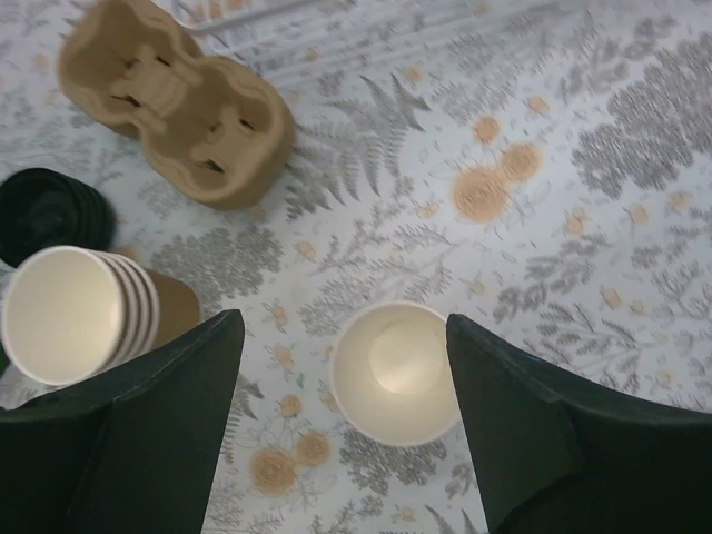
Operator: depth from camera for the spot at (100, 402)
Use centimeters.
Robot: 7.2 centimeters.
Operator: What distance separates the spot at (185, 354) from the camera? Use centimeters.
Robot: 10.2 centimeters.
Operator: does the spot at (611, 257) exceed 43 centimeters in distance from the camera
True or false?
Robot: False.
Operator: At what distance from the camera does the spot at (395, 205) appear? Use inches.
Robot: 14.6 inches.
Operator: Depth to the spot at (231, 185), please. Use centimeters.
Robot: 32.3 centimeters.
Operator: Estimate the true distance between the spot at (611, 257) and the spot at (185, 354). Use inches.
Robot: 13.3 inches.
